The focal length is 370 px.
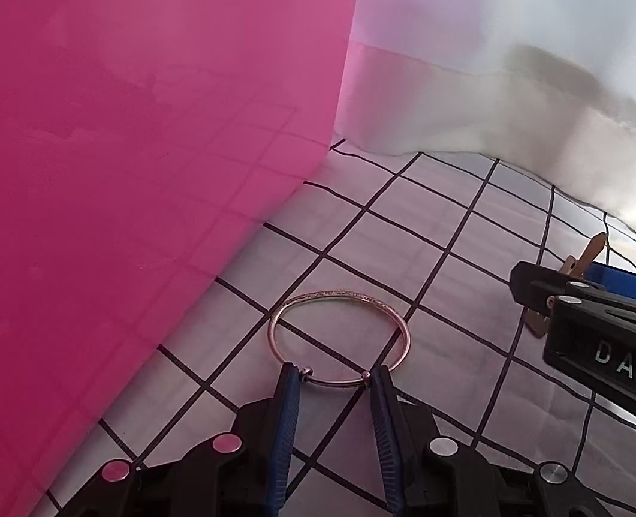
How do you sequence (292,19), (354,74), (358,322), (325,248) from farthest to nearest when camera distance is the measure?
(354,74), (325,248), (358,322), (292,19)

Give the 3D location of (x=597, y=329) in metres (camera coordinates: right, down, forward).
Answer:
(0.070, 0.017, 0.072)

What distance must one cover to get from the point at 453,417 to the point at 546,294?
0.192 ft

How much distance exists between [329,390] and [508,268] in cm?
10.9

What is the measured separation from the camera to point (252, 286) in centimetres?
15.6

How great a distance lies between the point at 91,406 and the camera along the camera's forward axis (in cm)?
10.1

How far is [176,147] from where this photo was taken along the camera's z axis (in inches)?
3.62

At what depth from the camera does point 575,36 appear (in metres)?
0.16

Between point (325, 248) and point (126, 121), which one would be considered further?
point (325, 248)

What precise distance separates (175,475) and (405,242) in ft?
0.47

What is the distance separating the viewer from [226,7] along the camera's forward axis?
7.7 centimetres

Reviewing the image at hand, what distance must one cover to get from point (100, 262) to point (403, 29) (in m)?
0.19

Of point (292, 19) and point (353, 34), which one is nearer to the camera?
point (292, 19)

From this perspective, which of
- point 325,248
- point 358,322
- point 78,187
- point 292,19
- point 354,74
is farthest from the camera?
point 354,74

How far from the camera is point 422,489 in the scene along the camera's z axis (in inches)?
2.51

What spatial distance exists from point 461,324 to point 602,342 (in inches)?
3.03

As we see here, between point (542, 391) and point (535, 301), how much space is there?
0.125 feet

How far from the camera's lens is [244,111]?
114 millimetres

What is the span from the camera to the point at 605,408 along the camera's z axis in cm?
11.6

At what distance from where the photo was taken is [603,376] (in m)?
0.07

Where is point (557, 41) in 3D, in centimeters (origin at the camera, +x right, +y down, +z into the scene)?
(15.0, -14.4, 17.0)

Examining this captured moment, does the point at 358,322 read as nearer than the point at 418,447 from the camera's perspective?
No

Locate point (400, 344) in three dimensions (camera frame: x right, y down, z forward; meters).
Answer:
(0.032, 0.034, 0.139)
